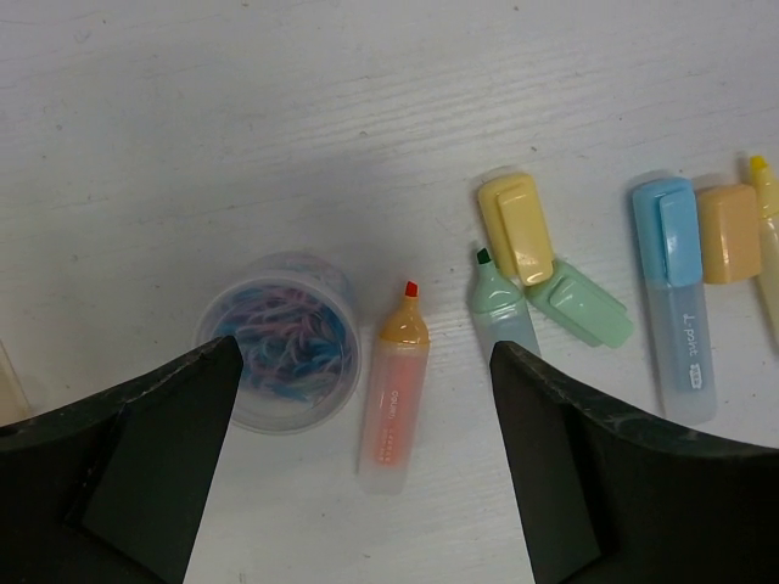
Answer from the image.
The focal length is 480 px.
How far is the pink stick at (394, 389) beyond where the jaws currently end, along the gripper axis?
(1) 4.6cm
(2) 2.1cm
2
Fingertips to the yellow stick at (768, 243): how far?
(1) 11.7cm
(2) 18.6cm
2
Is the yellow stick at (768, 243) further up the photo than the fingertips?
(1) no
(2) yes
2
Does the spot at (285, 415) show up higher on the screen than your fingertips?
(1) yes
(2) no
2
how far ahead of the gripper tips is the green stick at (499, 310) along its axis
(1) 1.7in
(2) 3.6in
1
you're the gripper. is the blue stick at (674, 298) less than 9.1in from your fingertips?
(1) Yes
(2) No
1
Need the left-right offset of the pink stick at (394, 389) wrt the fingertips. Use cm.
Right 1.2cm
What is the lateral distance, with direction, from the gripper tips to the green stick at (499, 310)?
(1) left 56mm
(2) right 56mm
2
